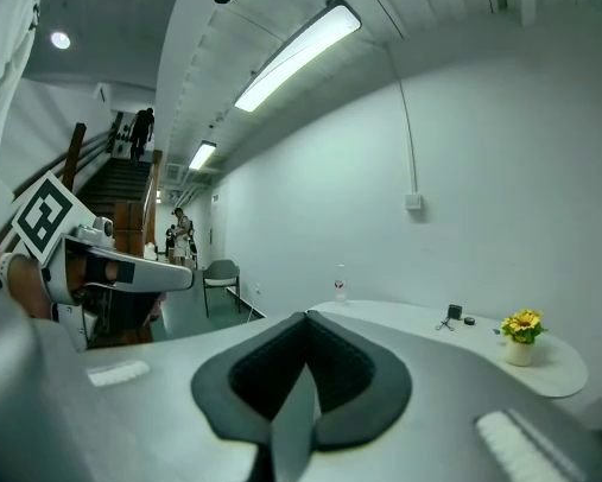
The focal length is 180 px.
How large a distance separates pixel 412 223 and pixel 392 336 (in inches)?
27.85

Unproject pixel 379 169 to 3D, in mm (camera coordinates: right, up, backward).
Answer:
(561, 506, -1159)

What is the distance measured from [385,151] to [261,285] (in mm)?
2129

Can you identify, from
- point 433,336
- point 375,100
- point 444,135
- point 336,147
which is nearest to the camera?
point 433,336

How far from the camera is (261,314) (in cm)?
243.2

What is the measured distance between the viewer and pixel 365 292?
128.8 centimetres

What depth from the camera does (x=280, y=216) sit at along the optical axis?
2027mm

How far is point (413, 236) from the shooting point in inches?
40.56

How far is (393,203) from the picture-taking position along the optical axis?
111.5cm

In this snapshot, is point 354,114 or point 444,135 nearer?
point 444,135

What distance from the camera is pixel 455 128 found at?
74.9 centimetres

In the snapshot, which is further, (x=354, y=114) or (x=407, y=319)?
(x=354, y=114)

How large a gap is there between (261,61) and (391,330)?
2.073m

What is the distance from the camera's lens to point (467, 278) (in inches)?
30.83

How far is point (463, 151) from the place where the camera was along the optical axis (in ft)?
2.458

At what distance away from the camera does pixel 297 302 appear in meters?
1.881

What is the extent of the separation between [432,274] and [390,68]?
1.530m

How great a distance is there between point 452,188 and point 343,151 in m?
0.874

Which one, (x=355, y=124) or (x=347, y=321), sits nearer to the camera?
(x=347, y=321)

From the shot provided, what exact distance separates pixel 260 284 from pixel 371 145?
2106 mm

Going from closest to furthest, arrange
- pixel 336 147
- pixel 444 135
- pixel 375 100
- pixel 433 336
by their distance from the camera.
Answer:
pixel 433 336
pixel 444 135
pixel 375 100
pixel 336 147

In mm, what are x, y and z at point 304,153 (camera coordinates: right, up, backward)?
(33, 878, -1689)

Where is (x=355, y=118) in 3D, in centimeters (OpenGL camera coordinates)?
(44.3, 99.0, -122.9)
